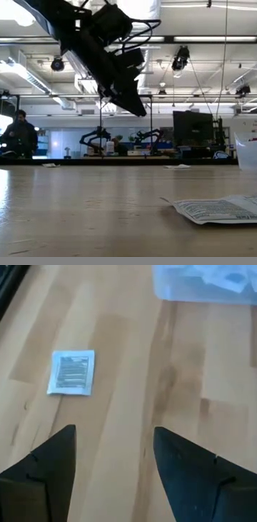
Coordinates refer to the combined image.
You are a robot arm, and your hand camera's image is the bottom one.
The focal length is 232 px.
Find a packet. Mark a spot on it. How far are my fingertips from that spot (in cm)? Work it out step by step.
Where the fingertips would meet: at (117, 436), depth ≈ 11.0 cm
Packet: at (73, 373), depth ≈ 26.7 cm
Forward = object depth − fingertip depth = 26.7 − 11.0 = 15.7 cm
Right of the fingertips ≈ -3.7 cm
Down from the fingertips ≈ -4.5 cm
Distance = √(forward² + right² + down²) = √(15.7² + (-3.7)² + (-4.5)²) = 16.7 cm
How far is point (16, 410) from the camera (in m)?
0.262
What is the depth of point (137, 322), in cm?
28.3
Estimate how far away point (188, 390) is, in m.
0.236
